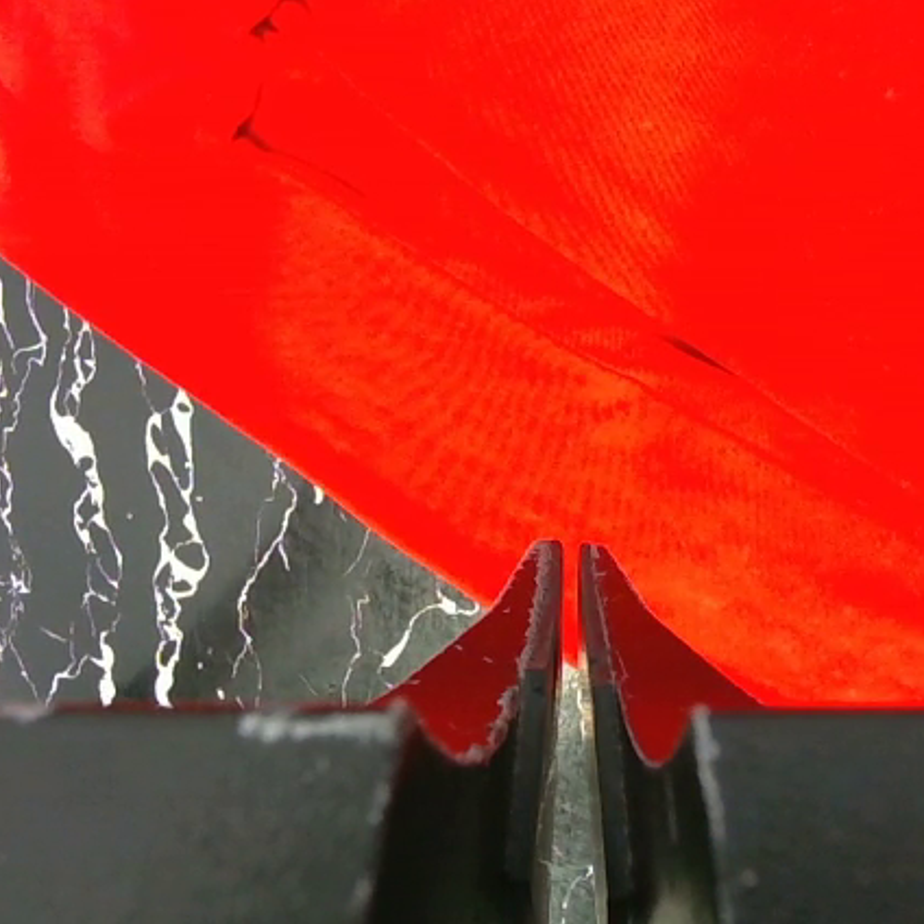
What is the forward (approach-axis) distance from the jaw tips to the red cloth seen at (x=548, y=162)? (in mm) Approx. 168 mm.
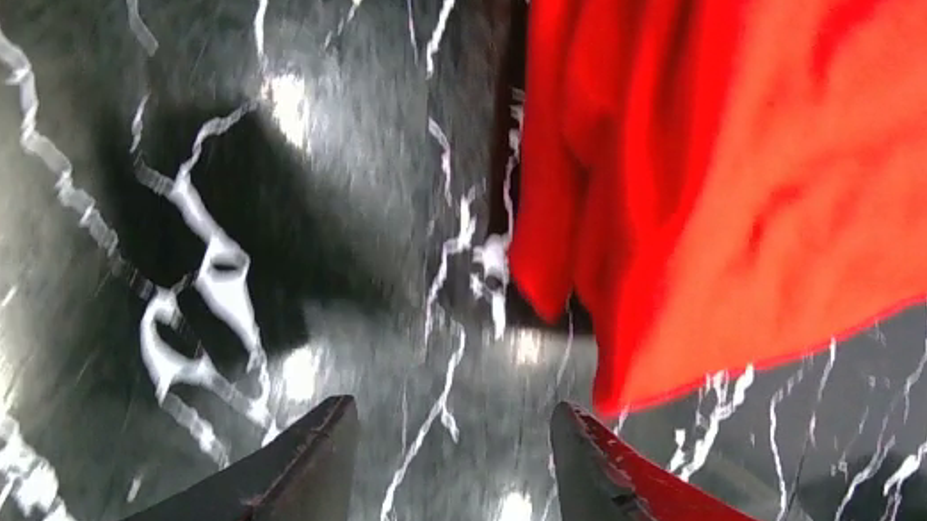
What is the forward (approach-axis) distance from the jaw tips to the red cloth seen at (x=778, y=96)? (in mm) Approx. 47 mm.
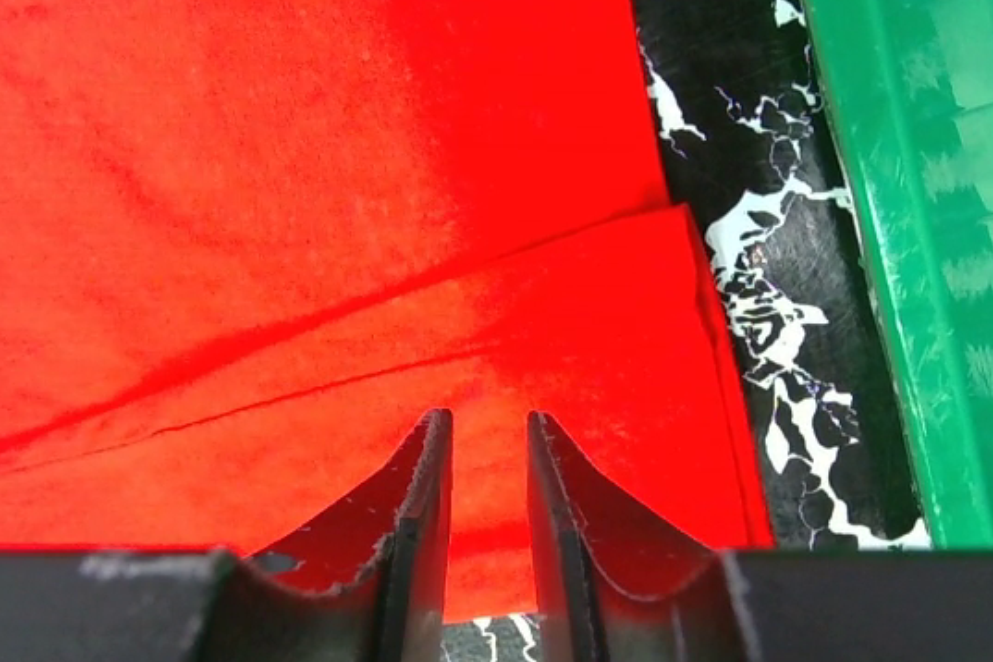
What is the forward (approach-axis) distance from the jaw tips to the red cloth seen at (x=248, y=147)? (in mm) Approx. 117 mm.
